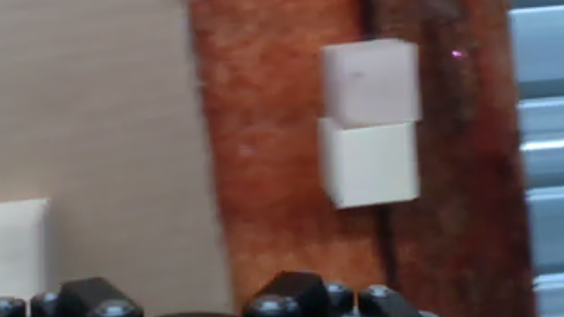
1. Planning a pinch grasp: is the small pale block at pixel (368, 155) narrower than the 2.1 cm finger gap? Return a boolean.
False
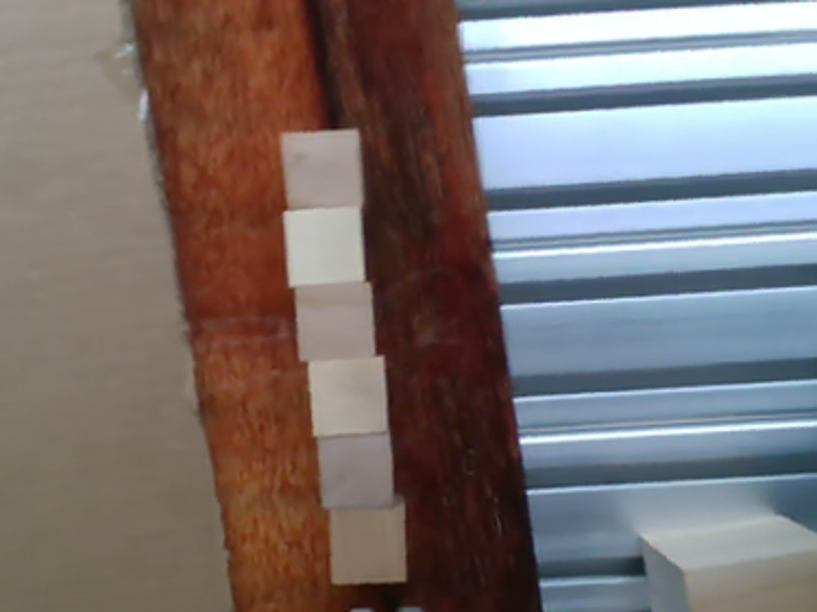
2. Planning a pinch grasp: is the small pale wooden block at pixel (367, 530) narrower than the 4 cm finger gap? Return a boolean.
True
